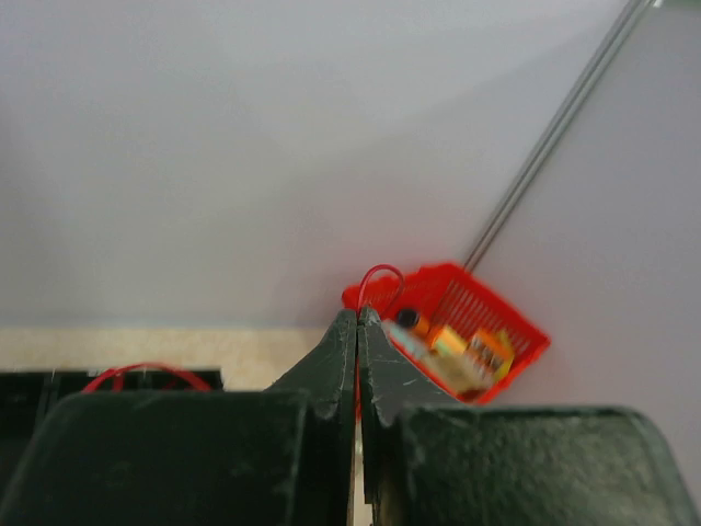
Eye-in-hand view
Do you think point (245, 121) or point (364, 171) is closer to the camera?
Point (245, 121) is the nearer one.
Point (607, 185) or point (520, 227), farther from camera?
I think point (520, 227).
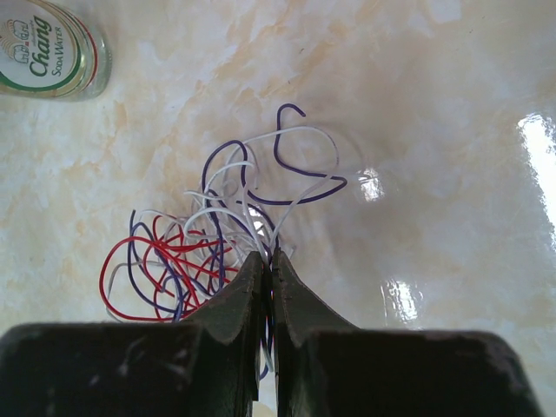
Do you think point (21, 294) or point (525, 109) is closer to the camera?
Point (525, 109) is the nearer one.
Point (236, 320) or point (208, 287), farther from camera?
I think point (208, 287).
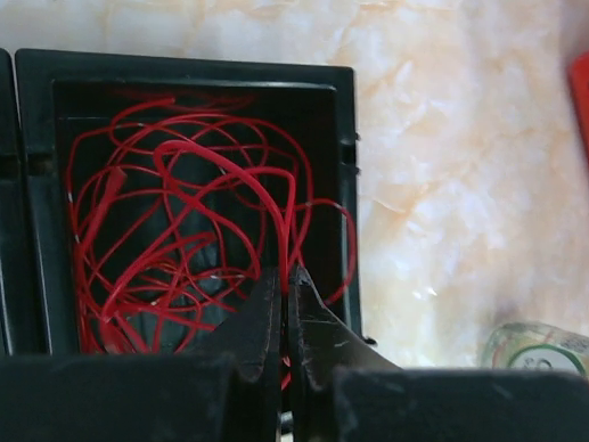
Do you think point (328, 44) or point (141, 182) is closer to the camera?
Point (141, 182) is the nearer one.
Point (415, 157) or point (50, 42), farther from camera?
I think point (415, 157).
